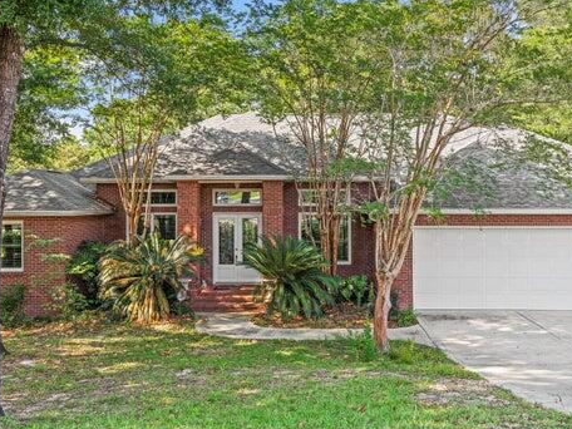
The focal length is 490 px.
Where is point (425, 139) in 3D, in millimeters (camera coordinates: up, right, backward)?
(1308, 2450, -8316)

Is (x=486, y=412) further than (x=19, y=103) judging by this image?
No

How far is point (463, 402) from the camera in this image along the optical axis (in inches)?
214

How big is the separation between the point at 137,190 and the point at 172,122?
2.23m

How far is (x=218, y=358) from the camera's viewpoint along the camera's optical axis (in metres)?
8.65

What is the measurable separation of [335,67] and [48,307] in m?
9.48

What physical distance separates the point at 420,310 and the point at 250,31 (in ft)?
25.4

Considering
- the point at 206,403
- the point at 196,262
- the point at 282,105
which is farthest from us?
the point at 196,262

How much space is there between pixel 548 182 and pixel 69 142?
1385 cm

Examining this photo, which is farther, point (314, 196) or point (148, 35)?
point (314, 196)

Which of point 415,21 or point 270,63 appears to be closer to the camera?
point 415,21

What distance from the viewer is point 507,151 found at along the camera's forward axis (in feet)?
29.1

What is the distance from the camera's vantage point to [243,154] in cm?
1433

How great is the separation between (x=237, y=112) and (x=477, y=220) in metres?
7.64

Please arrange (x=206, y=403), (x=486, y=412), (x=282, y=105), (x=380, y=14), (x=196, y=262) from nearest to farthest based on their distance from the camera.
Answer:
(x=486, y=412) → (x=206, y=403) → (x=380, y=14) → (x=282, y=105) → (x=196, y=262)

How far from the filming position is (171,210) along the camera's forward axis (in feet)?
49.1

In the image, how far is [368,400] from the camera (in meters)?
5.54

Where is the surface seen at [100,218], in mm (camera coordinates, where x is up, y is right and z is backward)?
(-104, -5173, -14472)

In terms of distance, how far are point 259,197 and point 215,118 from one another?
160 inches

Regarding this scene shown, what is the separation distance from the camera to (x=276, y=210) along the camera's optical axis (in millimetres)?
13514

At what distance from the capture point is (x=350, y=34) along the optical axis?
8.33 m

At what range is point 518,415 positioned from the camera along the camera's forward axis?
4.94 metres

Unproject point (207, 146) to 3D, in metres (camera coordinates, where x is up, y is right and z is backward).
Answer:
(2.09, -2.34, -15.16)
